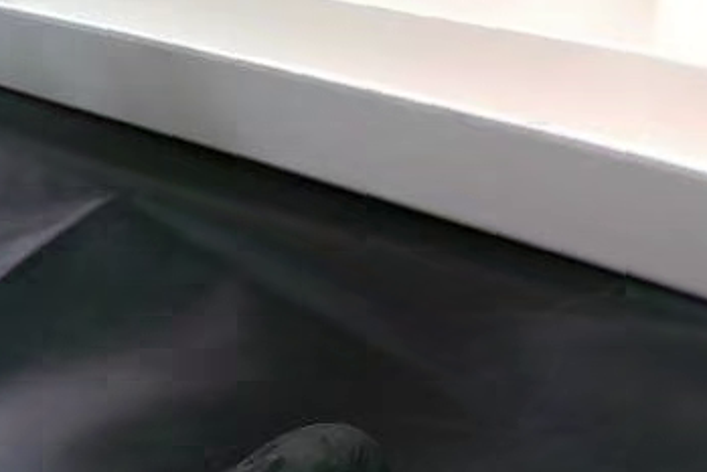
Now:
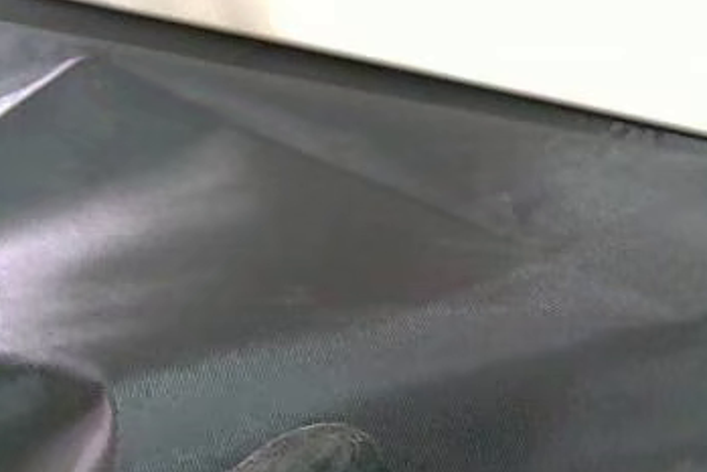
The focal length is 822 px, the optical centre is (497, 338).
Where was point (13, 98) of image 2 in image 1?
[40, 237]
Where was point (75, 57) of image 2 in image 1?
[100, 197]
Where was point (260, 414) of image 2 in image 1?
out of view
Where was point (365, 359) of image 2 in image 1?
out of view
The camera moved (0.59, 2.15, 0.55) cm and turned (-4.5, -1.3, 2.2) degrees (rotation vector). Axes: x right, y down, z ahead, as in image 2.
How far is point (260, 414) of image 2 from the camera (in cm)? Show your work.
Match in image 1: out of view, so can't triangulate
Depth by eye: about 12.7 cm
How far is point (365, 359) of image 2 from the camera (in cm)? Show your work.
Match in image 1: out of view, so can't triangulate
Depth by eye: about 13.9 cm
